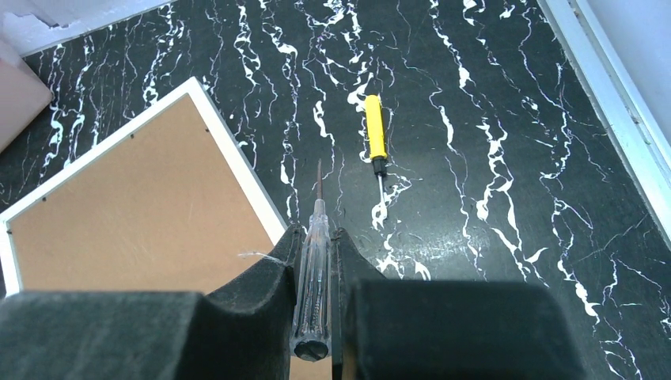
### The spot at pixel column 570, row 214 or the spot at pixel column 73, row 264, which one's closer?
The spot at pixel column 570, row 214.

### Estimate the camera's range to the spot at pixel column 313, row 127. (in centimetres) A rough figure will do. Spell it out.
Forty-three centimetres.

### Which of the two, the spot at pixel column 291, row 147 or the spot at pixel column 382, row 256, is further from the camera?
The spot at pixel column 291, row 147.

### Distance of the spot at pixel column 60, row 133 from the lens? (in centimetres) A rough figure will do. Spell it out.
Fifty-three centimetres.

